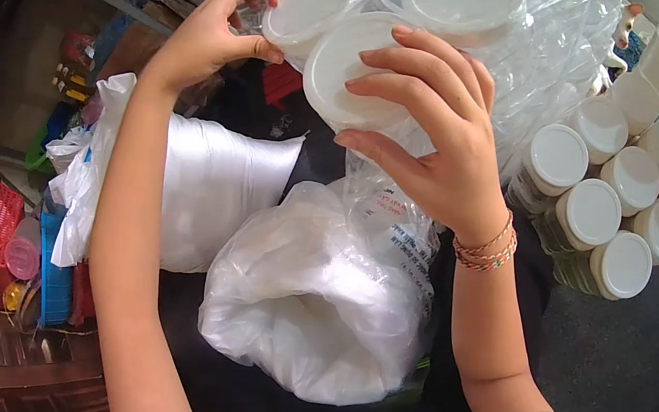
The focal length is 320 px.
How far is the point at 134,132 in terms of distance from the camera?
232 mm

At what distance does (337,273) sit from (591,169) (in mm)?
413

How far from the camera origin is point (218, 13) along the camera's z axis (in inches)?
9.09

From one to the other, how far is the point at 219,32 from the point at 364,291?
1.073 feet

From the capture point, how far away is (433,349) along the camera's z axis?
1.439 ft

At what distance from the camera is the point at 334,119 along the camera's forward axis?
21.0 centimetres

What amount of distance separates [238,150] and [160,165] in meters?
0.583

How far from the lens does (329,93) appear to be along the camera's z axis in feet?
0.695

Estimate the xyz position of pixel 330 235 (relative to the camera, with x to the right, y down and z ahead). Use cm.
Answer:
(0.1, 4.0, 42.6)

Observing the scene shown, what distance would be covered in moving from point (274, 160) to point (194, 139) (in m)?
0.286

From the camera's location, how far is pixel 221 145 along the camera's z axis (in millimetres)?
788

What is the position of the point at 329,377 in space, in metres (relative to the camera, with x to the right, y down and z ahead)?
(-0.005, 0.276, 0.460)

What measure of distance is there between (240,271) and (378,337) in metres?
0.208

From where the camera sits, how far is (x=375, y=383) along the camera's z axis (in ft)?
1.356

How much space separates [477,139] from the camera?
0.176 m

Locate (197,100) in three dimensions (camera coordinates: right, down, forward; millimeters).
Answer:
(-483, -383, 1044)

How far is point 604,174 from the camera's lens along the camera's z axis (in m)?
0.344
